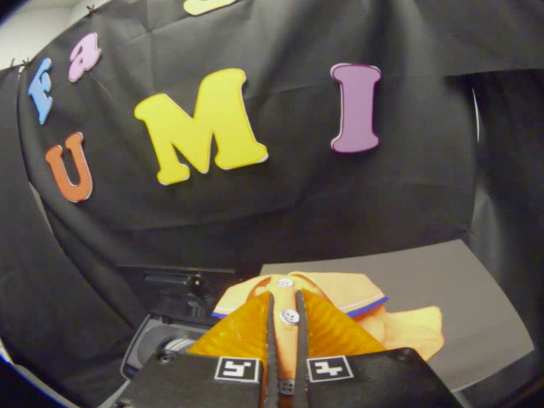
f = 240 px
Which of these two is further from the camera: the small square black-and-white marker seen at 236,368, the point at 191,176? Answer in a sentence. If something is missing from the image, reply NOT_FOUND.
The point at 191,176 is the more distant one.
Checking: how far is the point at 421,133 from my camera right now in inches? No need to be exact. Tell me briefly.
Looks like 21 inches.
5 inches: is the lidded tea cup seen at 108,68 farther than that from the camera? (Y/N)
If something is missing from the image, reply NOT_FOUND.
NOT_FOUND
